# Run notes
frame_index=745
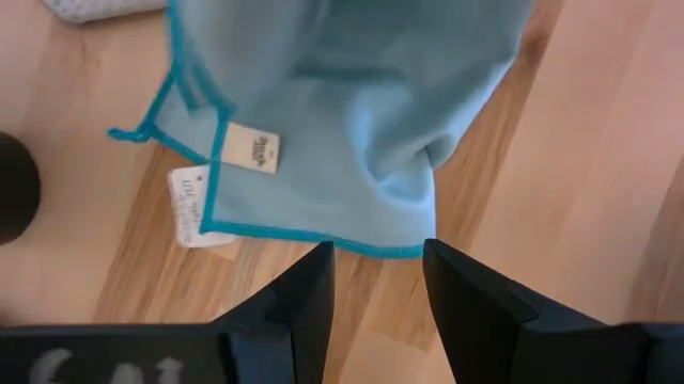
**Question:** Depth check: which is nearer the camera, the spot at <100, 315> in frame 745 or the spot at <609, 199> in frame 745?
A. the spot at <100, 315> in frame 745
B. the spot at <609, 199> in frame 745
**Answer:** B

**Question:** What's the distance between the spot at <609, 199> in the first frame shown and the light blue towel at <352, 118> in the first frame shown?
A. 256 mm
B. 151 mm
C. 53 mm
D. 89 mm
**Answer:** B

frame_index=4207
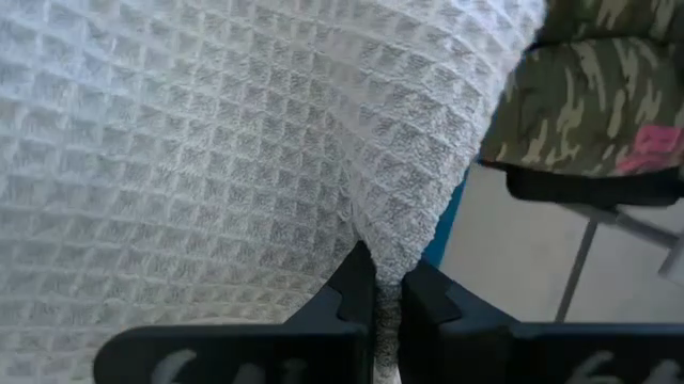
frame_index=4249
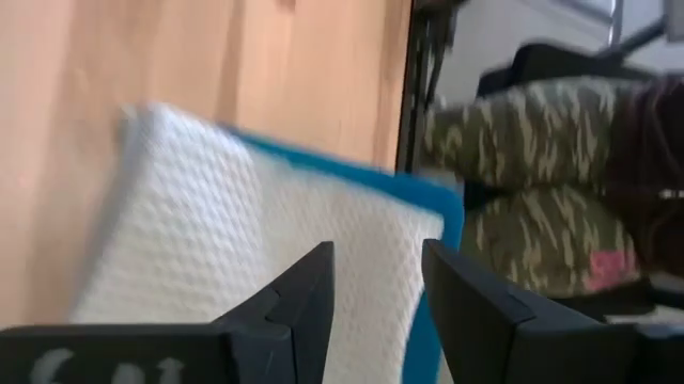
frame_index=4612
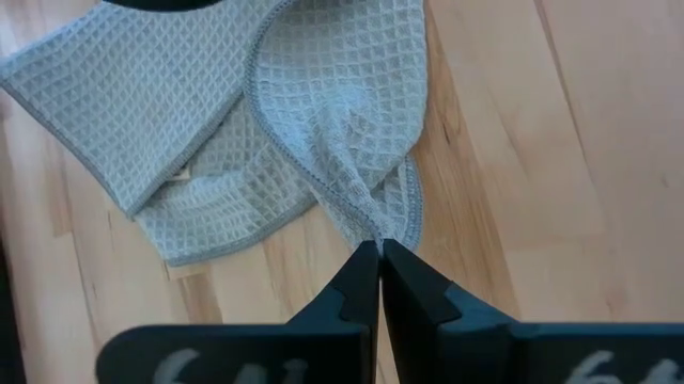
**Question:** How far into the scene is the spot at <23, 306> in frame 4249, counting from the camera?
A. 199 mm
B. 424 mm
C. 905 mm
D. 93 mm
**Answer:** A

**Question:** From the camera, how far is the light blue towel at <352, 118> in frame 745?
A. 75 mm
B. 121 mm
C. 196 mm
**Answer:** C

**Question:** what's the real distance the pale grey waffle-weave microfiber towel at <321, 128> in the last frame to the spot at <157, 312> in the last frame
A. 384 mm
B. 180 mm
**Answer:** B

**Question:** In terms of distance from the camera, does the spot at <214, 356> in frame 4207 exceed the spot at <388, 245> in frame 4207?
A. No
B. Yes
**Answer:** A

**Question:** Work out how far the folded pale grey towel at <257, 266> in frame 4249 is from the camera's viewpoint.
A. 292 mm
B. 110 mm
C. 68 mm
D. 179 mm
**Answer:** D

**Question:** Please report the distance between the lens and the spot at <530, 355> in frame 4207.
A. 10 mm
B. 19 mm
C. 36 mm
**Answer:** C

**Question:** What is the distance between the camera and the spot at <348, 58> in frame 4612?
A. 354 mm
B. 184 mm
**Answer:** B

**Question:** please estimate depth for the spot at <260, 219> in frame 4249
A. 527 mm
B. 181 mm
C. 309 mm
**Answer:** B

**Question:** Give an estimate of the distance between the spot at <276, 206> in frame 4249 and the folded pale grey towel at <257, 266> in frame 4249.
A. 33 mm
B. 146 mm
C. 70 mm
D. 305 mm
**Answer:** A

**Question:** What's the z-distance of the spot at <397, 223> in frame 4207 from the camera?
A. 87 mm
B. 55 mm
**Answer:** A

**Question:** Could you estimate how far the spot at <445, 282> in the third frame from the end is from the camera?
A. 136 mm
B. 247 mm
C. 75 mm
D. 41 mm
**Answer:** C

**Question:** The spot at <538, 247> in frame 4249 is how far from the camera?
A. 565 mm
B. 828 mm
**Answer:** A

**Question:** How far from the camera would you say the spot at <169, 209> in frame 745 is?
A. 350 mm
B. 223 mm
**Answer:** B

